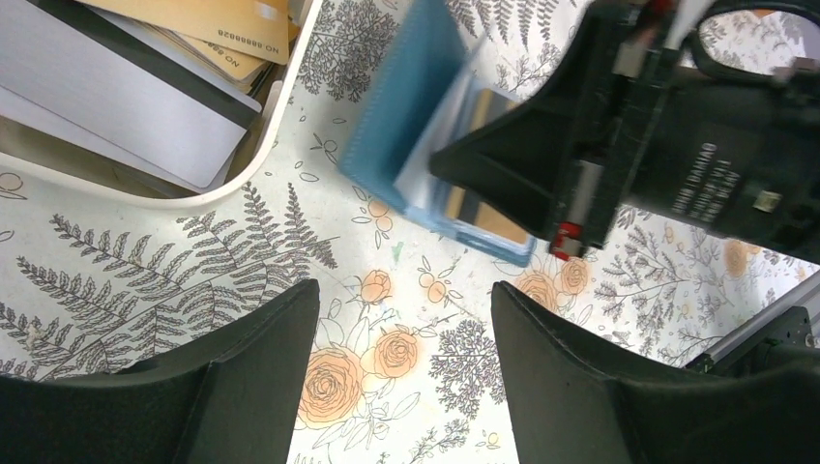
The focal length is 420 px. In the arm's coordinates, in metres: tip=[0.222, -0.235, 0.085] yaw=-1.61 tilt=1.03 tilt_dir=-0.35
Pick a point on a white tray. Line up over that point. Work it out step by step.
White tray: at (275, 106)
Where the gripper would land: (339, 283)
Offset right in the image: about -0.047 m
Offset up in the image: about 0.058 m
Image right, in the arm's axes = (cos(yaw), sin(yaw)) = (cos(-1.61), sin(-1.61)) = (-0.039, -0.999)
Image up, in the arm's axes = (-sin(yaw), cos(yaw)) = (0.999, -0.039)
Move = offset right * image right + offset up * image up = -0.047 * (-0.039, -0.999) + 0.058 * (0.999, -0.039) = (0.060, 0.045) m
New position = tip + move = (0.222, -0.235) + (0.060, 0.045) = (0.282, -0.190) m
Length of the move = sqrt(0.060^2 + 0.045^2) = 0.075 m
Lined up already (within 0.02 m)? 0.075 >= 0.02, so no
